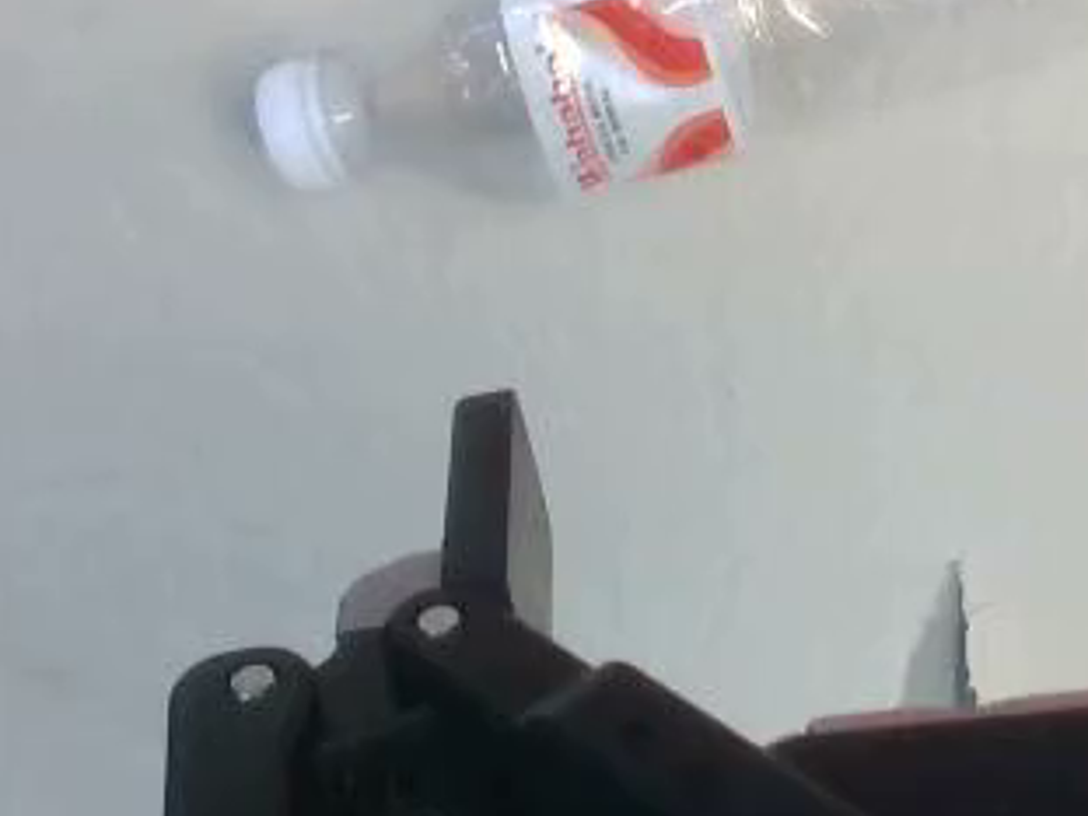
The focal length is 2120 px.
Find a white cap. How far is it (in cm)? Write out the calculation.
Position in the image: (313, 131)
Endpoints: (300, 58), (322, 185)
Size in the image = √((322 - 300)² + (185 - 58)²) = 129 px
Physical size ≈ 3.2 cm
Depth = focal length · physical size / size in the image = 2120 · 3.2 / 129 = 52.6 cm
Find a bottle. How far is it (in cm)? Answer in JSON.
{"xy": [680, 12], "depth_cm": 50.4}
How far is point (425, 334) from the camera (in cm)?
63.9
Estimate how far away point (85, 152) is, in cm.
59.8
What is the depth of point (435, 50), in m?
0.525
